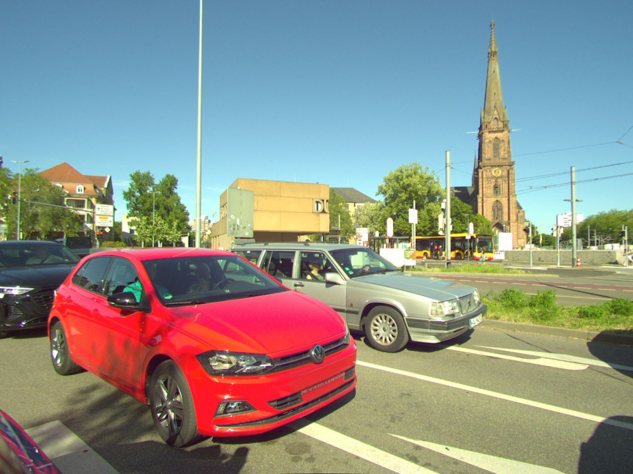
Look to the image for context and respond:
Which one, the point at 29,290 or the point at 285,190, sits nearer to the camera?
the point at 29,290

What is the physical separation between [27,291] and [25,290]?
5.7 inches

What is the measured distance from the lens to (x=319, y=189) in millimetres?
39086

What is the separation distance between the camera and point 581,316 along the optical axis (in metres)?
7.39

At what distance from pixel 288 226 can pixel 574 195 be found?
77.0 ft

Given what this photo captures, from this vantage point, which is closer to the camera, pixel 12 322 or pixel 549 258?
pixel 12 322

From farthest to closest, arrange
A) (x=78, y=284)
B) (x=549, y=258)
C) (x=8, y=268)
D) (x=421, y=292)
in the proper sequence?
(x=549, y=258) > (x=8, y=268) > (x=421, y=292) > (x=78, y=284)

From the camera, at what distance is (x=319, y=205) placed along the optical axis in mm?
39386

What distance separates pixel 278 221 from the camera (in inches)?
1476

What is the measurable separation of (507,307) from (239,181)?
101 feet

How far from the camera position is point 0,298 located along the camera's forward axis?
20.5 ft

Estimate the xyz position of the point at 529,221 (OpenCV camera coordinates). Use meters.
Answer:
(16.22, -1.18, 29.73)

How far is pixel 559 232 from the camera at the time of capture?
30.7 m

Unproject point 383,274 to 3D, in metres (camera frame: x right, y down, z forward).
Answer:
(1.01, 0.56, 5.97)

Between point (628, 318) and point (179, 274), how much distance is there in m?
7.99

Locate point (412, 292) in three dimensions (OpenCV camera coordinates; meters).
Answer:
(1.23, 0.69, 5.06)

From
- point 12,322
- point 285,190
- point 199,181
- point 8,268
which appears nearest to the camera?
point 12,322

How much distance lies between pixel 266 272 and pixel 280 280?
0.21 m

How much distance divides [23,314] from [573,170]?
32.3m

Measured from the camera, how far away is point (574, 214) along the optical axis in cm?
2795

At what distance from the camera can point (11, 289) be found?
6302mm

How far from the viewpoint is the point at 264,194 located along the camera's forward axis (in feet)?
122

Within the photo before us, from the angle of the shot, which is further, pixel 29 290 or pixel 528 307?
pixel 528 307
